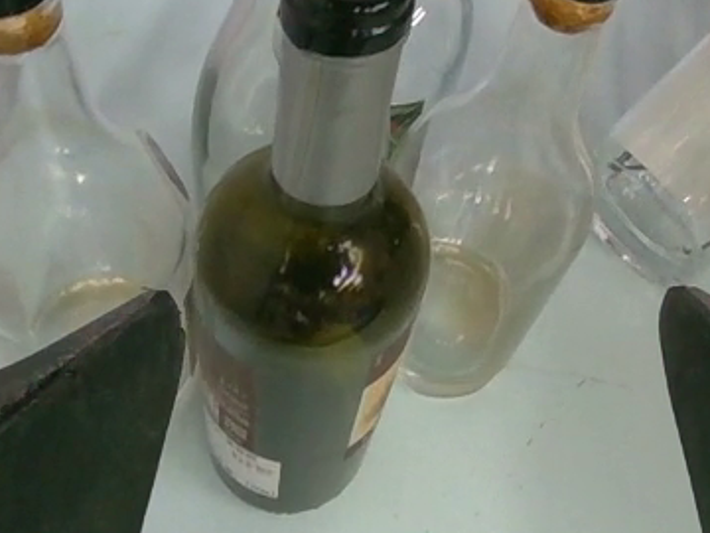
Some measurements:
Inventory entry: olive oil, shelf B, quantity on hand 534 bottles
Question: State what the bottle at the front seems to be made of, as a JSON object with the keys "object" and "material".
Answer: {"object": "front bottle", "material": "glass"}

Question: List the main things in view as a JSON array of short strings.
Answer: ["green bottle", "clear bottles", "clear container with a white label or wrap", "dark gripper fingers", "pale tabletop"]

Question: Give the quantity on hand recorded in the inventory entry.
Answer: The quantity on hand is 534 bottles.

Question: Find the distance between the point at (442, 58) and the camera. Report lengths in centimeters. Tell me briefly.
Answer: Around 40.1 centimeters.

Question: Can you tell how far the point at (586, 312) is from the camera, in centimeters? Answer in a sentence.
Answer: Its depth is about 47.9 centimeters.

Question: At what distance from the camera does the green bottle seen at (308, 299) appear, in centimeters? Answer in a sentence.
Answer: It's roughly 24.4 centimeters from the lens.

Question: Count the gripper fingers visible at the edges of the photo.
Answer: There are two gripper fingers visible.

